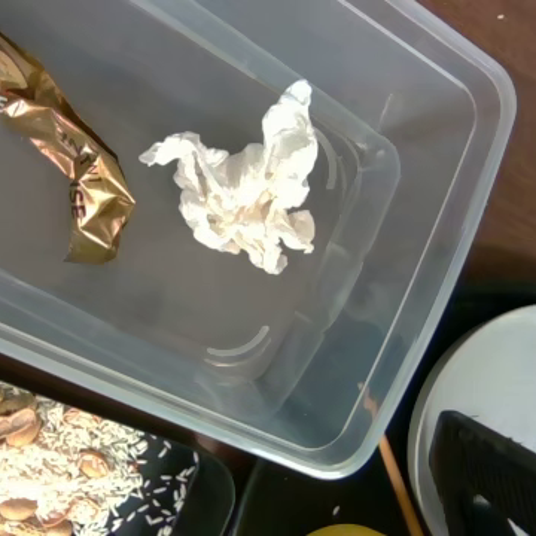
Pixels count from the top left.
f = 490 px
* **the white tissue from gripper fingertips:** 165 mm.
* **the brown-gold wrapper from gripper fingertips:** 198 mm.
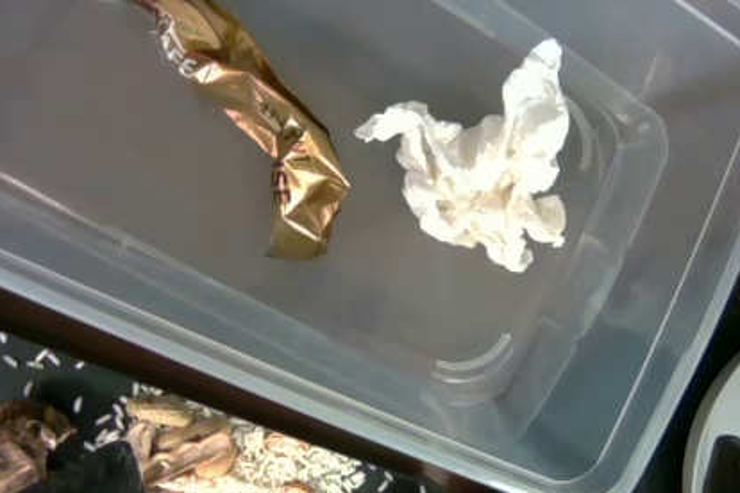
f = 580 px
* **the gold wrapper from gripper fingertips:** 196 mm.
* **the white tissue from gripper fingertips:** 164 mm.
